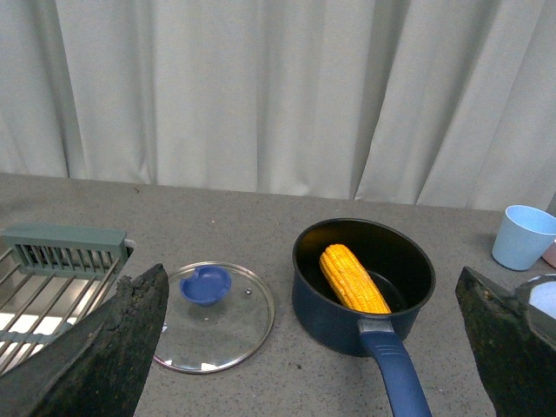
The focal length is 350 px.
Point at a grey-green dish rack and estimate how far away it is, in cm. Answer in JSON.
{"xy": [61, 269], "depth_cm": 58.5}
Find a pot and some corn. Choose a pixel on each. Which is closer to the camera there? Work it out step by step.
Pot: pixel (398, 265), depth ~ 47.2 cm
Corn: pixel (352, 284), depth ~ 42.0 cm
Depths: 42.0 < 47.2
Answer: corn
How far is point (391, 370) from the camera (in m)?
0.293
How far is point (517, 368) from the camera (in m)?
0.075
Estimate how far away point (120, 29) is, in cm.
55.9
